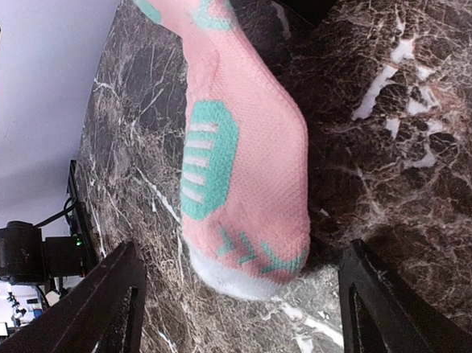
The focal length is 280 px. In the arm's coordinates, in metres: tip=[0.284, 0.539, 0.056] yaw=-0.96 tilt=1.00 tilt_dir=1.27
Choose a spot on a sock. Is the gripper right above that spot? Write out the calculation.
Sock: at (243, 182)
Spot straight below the gripper: (272, 251)
Gap right in the picture: about -0.012 m
Gap up in the picture: about 0.024 m
Picture right, in the arm's axes = (cos(yaw), sin(yaw)) = (cos(-0.96), sin(-0.96)) = (0.574, -0.819)
Picture up, in the arm's axes = (-sin(yaw), cos(yaw)) = (0.819, 0.574)
Move = gap right * picture right + gap up * picture up = -0.012 * (0.574, -0.819) + 0.024 * (0.819, 0.574) = (0.013, 0.024) m
Target = tip + move = (0.284, 0.539) + (0.013, 0.024) = (0.297, 0.563) m
Length of the move = sqrt(0.013^2 + 0.024^2) = 0.027 m
Lined up (within 0.02 m)? 0.027 >= 0.02, so no
